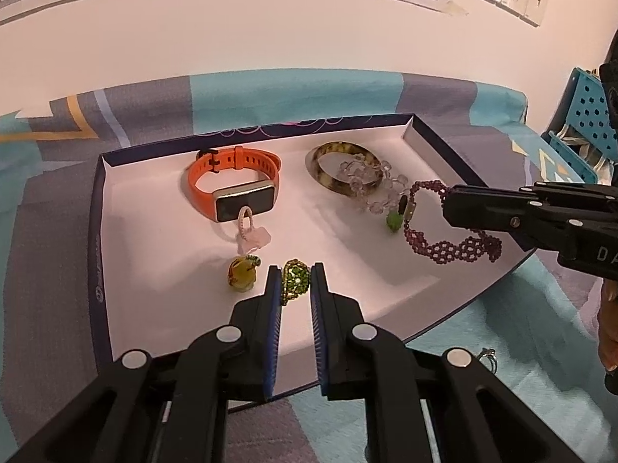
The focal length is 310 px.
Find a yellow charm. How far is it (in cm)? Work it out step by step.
Pixel: (242, 275)
Edge pixels: (238, 291), (247, 255)
Span in the image = √((247 - 238)² + (291 - 255)²) = 37 px
True span ≈ 2.2 cm
Depth = focal length · true span / span in the image = 310 · 2.2 / 37 = 18.4 cm
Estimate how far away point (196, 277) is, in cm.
17.4
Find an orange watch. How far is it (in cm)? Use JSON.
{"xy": [222, 205], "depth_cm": 19.4}
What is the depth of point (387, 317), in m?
0.172
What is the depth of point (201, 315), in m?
0.158
